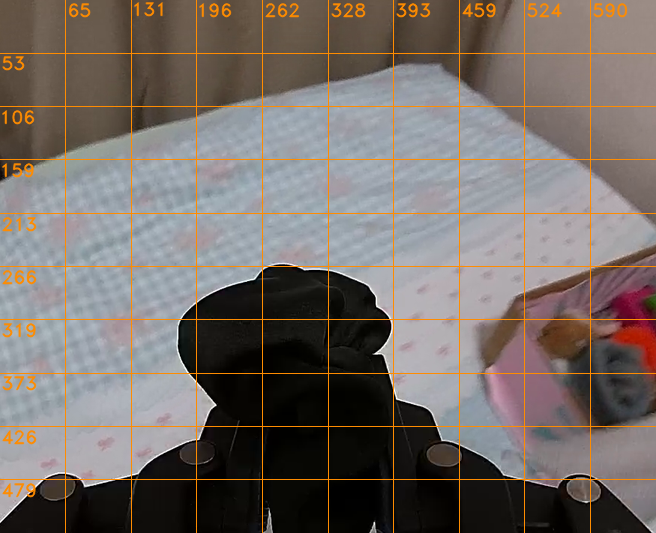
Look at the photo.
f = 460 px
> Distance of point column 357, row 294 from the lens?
Around 11.1 cm.
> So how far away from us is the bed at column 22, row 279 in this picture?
Around 44.5 cm.
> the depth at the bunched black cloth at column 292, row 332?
Around 9.2 cm.
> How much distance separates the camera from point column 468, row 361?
Around 45.1 cm.
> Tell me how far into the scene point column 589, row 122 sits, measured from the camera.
Around 80.2 cm.
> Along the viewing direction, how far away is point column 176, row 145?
Around 57.2 cm.
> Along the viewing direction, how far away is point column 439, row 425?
Around 40.2 cm.
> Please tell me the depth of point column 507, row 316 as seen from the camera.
Around 40.1 cm.
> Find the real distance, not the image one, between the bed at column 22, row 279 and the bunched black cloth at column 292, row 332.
Around 49.1 cm.
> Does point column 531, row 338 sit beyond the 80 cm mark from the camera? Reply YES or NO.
NO.
